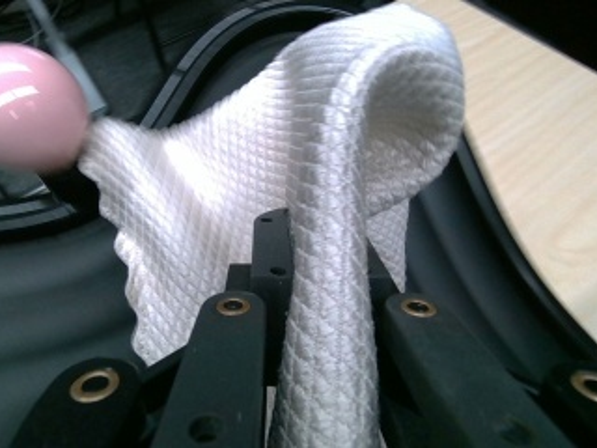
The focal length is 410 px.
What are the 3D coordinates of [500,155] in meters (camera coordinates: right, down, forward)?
(0.196, -0.066, 0.408)

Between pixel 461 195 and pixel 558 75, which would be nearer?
pixel 461 195

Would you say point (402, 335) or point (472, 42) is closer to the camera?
point (402, 335)

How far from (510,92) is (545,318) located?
25.1 cm

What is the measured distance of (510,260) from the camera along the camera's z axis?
349 mm

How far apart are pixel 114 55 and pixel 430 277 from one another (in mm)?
1510

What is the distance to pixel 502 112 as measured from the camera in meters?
0.436

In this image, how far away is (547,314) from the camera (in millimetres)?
326

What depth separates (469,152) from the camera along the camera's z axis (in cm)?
40.6

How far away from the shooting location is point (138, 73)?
54.74 inches

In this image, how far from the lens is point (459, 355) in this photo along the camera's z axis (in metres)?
0.063

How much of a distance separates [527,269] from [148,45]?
1.516 metres

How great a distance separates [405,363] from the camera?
0.066 m

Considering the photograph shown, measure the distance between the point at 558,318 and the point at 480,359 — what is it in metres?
0.318

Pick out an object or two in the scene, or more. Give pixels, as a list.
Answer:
- white cloth [293,157]
- pink knob [17,105]

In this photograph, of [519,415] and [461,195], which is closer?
[519,415]

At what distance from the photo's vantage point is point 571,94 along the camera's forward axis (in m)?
0.447

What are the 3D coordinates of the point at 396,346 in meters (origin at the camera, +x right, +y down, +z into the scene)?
(0.016, 0.021, 0.070)
